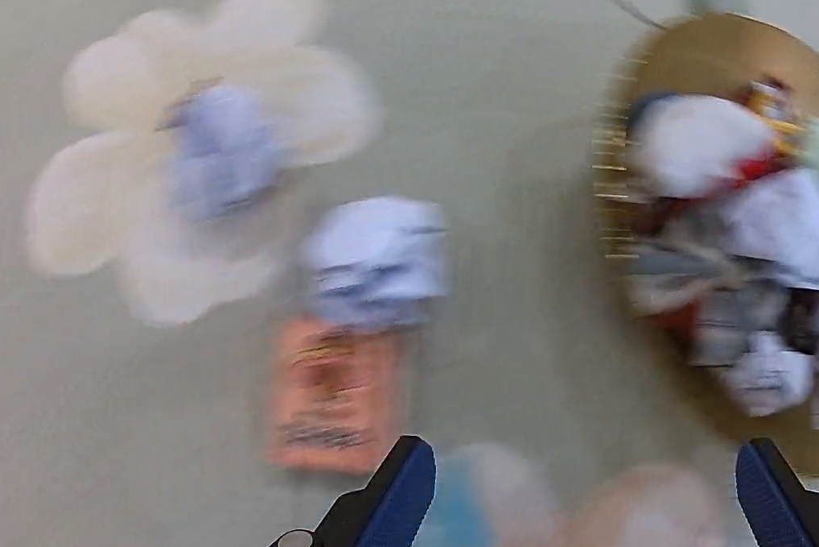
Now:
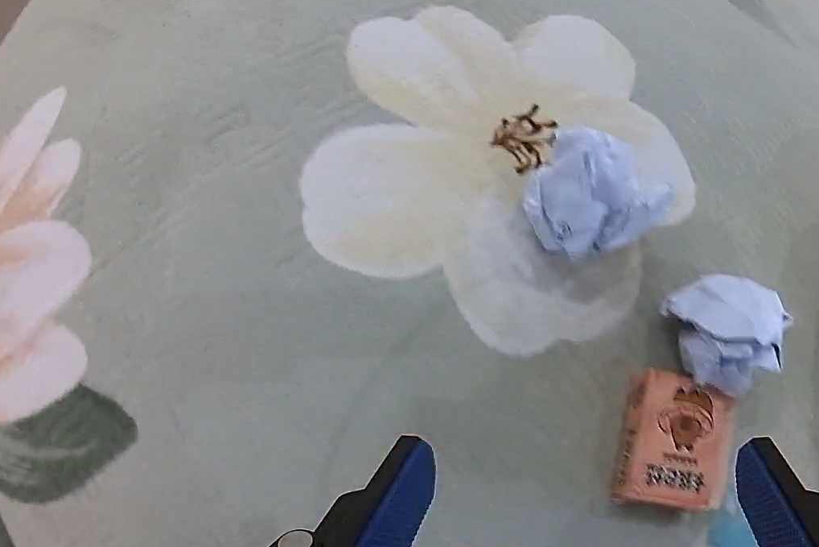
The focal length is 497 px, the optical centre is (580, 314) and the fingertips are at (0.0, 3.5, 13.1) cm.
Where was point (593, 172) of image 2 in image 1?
[195, 127]
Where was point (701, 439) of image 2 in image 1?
[354, 389]
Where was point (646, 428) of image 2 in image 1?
[281, 384]
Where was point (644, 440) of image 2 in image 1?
[280, 397]
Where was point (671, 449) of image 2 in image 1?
[307, 405]
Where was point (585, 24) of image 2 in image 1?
out of view
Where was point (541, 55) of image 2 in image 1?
[224, 27]
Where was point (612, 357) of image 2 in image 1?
[268, 312]
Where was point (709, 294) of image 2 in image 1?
[331, 224]
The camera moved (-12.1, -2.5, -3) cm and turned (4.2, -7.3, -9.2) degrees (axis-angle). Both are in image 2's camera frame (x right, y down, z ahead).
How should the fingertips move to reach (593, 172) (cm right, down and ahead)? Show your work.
Same point in image 1: (195, 127)
Lens distortion: too large to triangulate
Depth by eye ≈ 18.9 cm
Right of the camera = (x − centre x) × depth ÷ focal length = (593 − 580) × 18.9 ÷ 497 = 0.5 cm
Down from the camera = (y − centre y) × depth ÷ focal length = (172 − 314) × 18.9 ÷ 497 = -5.4 cm
From the fingertips = (right, down, depth) − fingertips = (0.5, -5.4, 18.9) − (0.0, 3.5, 13.1) = (0.5, -8.9, 5.8) cm
Between the fingers? no
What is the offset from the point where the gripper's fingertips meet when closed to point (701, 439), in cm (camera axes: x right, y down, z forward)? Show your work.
Same point in image 1: (354, 389)
Lens distortion: too large to triangulate
Depth by eye ≈ 20.8 cm
Right of the camera ≈ 5.3 cm
Down from the camera ≈ 5.5 cm
From the fingertips = (right, down, depth) − fingertips = (5.3, 5.5, 20.8) − (0.0, 3.5, 13.1) = (5.3, 2.0, 7.7) cm
Between the fingers? no
